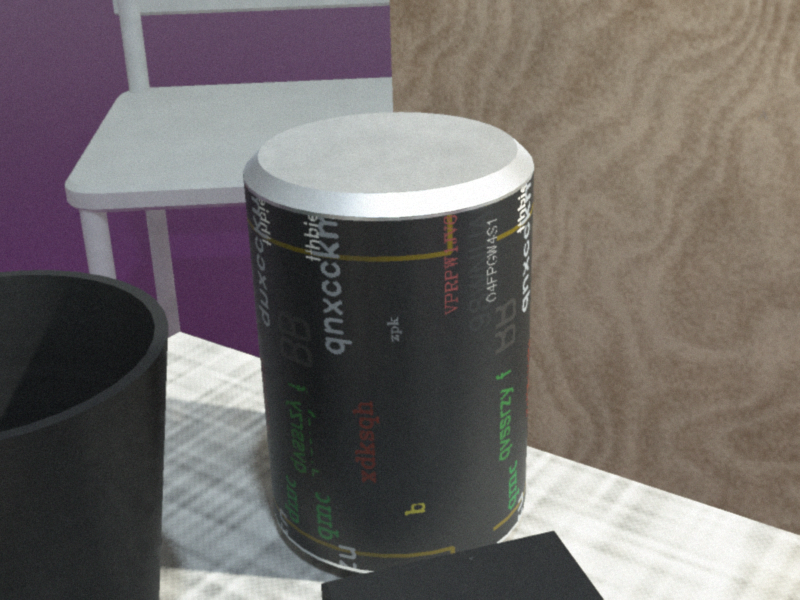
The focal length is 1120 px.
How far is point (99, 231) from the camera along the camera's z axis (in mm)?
1223

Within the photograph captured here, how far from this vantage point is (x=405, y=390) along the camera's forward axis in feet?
0.894

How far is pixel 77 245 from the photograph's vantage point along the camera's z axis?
7.408 ft

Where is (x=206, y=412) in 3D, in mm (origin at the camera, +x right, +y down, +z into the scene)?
(-66, 38, 382)

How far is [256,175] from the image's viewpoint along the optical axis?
0.898 feet

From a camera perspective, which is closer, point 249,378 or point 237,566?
point 237,566

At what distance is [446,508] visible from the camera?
0.290 meters

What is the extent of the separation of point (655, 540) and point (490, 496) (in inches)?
2.06

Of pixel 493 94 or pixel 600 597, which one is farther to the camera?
pixel 493 94

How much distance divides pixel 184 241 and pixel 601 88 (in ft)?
6.091

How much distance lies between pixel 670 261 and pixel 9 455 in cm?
34.4

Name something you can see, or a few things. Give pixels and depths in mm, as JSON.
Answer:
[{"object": "can", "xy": [393, 333], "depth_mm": 266}]

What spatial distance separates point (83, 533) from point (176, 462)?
0.403ft

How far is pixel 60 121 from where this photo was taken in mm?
3065

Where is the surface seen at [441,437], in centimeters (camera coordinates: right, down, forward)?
(1.0, 3.4, 28.0)

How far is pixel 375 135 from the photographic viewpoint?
0.967 ft

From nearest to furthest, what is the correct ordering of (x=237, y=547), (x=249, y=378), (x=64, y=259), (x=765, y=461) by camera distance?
(x=237, y=547) → (x=249, y=378) → (x=765, y=461) → (x=64, y=259)

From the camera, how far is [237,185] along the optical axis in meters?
1.203
